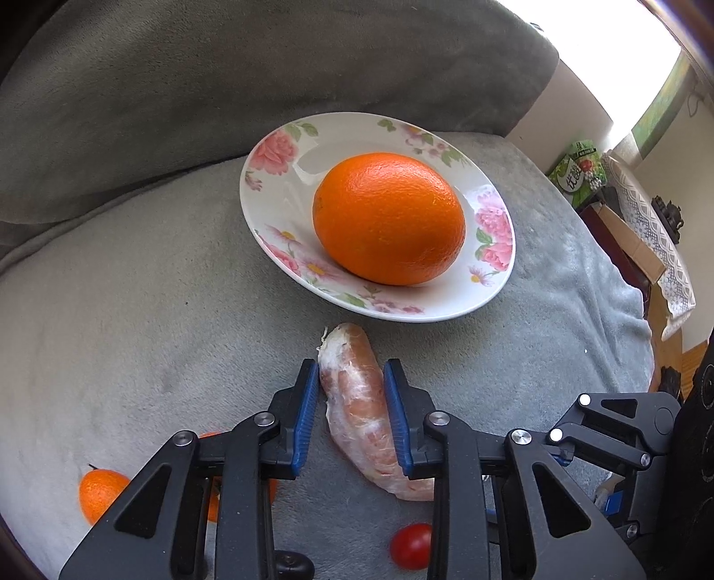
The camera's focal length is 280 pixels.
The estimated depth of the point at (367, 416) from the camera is 4 in.
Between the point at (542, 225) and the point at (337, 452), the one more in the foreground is the point at (337, 452).
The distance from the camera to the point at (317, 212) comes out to 5 in.
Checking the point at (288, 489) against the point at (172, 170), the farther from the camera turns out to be the point at (172, 170).
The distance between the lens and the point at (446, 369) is 6 in.
